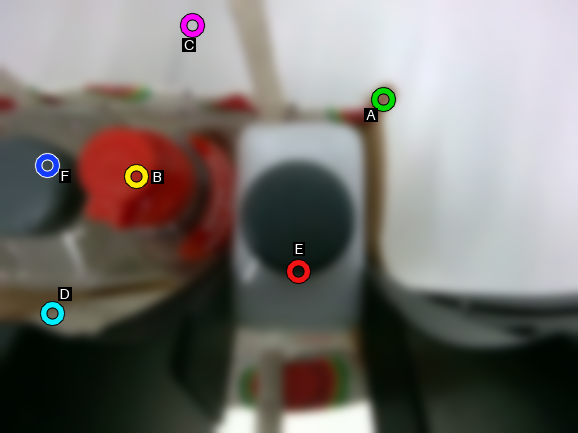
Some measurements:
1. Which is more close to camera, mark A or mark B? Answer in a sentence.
Of mark A and mark B, the shallower in depth is mark B.
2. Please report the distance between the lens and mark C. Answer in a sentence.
Measured from the camera, mark C is 31.3 cm away.
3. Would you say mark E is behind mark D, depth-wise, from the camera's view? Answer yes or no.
no
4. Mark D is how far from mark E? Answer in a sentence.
The actual distance between mark E and mark D is close to 17.8 cm.
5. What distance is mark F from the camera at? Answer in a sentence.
Mark F sits 11.6 cm from the camera.
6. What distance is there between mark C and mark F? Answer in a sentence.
The 3D distance between mark C and mark F comes to 25.1 cm.
